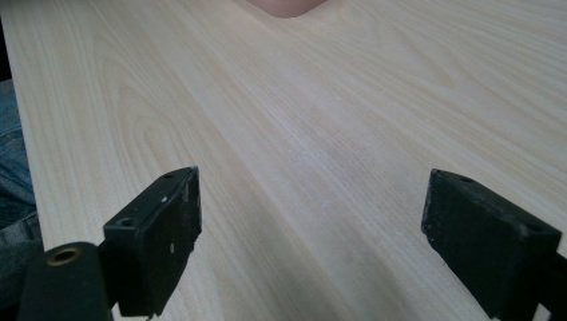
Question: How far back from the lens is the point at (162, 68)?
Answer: Looks like 216 millimeters.

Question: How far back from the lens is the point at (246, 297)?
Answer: Looks like 125 millimeters.

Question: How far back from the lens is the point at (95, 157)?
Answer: Looks like 178 millimeters.

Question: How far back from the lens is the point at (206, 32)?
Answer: Looks like 233 millimeters.

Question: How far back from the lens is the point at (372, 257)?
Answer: Looks like 128 millimeters.

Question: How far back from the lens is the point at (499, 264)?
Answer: Looks like 67 millimeters.

